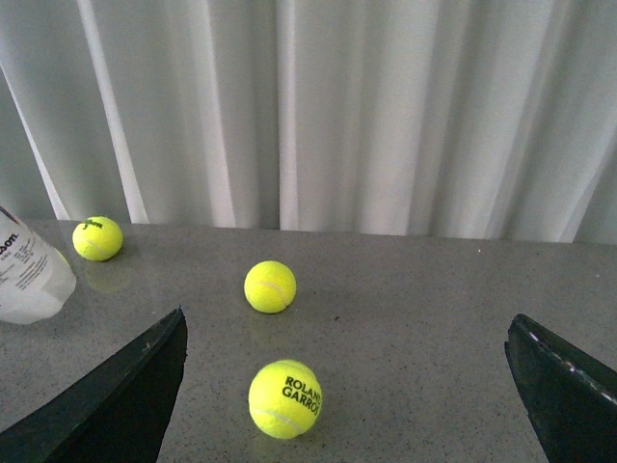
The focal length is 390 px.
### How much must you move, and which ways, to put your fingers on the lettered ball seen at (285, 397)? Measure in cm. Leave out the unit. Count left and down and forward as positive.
+2.8, +20.7, +13.3

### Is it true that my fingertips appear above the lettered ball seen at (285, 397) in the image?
yes

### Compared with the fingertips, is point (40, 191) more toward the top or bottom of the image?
top

